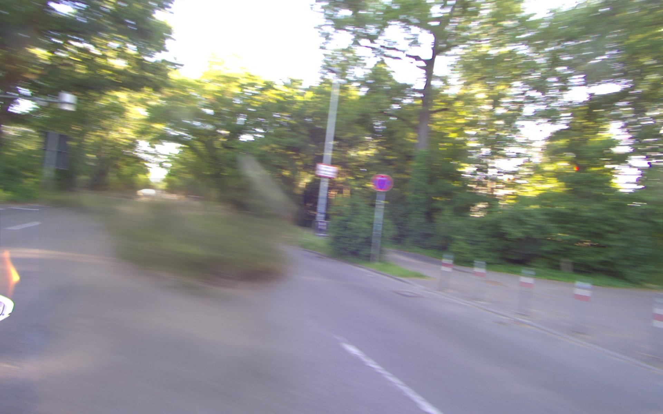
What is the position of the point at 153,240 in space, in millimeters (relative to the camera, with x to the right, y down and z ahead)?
(-6048, 788, 11461)

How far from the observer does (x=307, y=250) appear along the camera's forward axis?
15.9 m

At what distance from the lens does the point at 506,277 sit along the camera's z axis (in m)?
13.9

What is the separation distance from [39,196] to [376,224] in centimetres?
2659

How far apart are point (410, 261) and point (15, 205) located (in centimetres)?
2310

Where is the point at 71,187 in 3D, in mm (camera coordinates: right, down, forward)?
(-28014, -2967, 36497)

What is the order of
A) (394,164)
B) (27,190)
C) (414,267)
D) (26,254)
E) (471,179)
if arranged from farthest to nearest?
1. (394,164)
2. (27,190)
3. (471,179)
4. (414,267)
5. (26,254)

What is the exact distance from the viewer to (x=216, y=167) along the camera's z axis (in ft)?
136

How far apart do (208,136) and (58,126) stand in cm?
1498

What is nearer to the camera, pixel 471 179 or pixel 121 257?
pixel 121 257

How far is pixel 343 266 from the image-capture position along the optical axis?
12.2 metres

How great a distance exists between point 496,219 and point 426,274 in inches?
225

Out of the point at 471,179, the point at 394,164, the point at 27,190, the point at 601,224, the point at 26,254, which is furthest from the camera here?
the point at 394,164

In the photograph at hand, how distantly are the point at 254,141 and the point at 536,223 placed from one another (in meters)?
18.8

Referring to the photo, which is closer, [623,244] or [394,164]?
[623,244]

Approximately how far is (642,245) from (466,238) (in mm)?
6978

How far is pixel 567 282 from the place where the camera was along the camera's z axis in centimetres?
1416

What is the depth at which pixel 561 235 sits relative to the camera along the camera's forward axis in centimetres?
1538

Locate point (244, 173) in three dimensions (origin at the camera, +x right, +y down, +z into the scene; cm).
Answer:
(-712, -333, 2742)

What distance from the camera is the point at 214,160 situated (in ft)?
125

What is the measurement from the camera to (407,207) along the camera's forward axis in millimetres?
20784

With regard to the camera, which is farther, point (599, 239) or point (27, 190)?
point (27, 190)

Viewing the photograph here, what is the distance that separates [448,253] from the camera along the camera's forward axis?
16.6 meters
